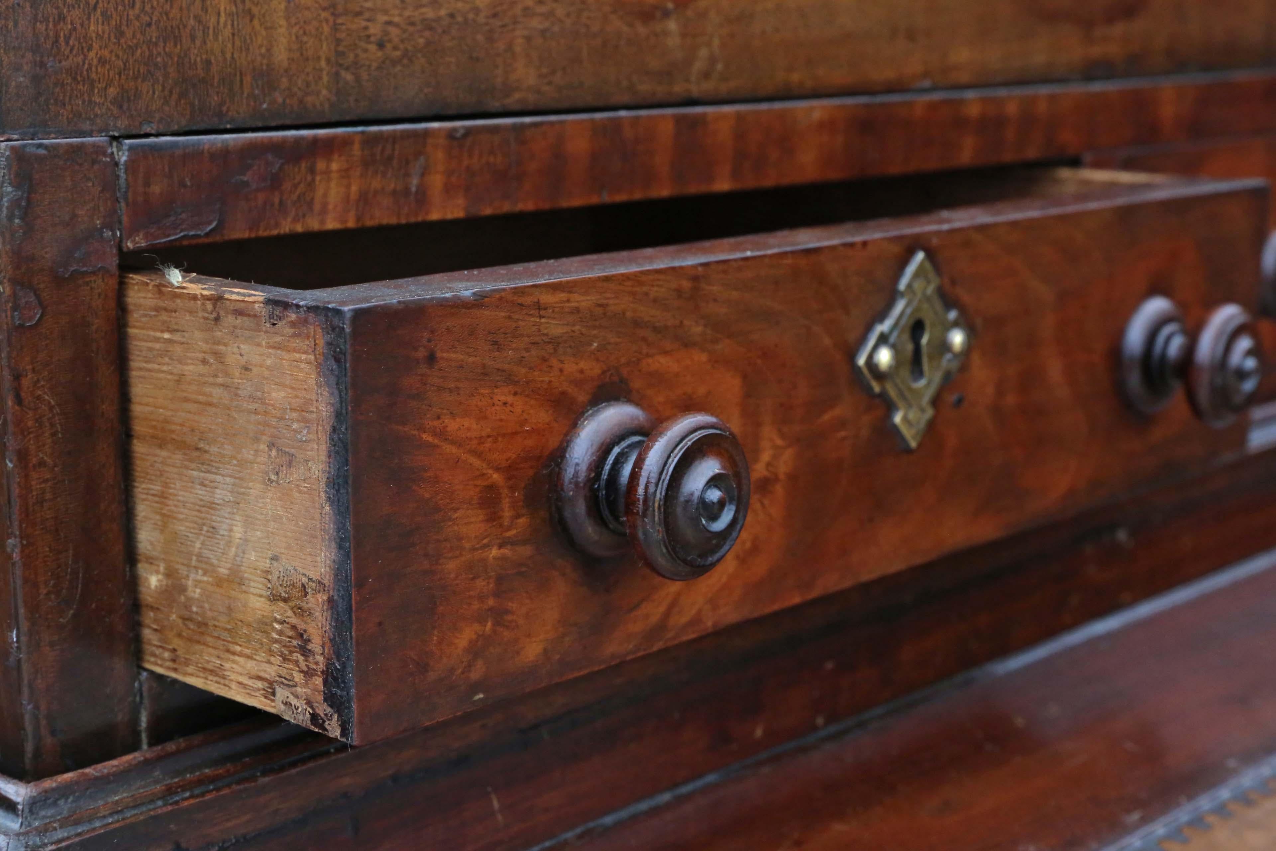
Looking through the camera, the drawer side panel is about 52cm away.
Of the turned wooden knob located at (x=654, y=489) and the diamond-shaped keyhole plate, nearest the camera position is the turned wooden knob.
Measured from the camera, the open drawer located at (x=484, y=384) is 52cm away.
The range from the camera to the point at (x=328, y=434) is 50cm.
